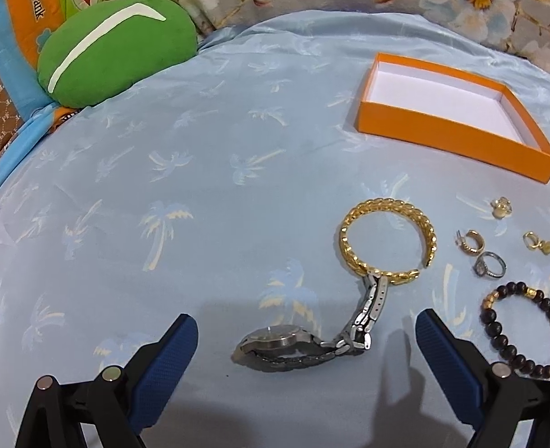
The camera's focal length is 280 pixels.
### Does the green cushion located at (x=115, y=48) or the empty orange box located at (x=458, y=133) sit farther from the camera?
The green cushion.

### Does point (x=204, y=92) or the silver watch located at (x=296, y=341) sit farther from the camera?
Point (x=204, y=92).

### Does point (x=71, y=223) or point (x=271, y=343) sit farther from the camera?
Point (x=71, y=223).

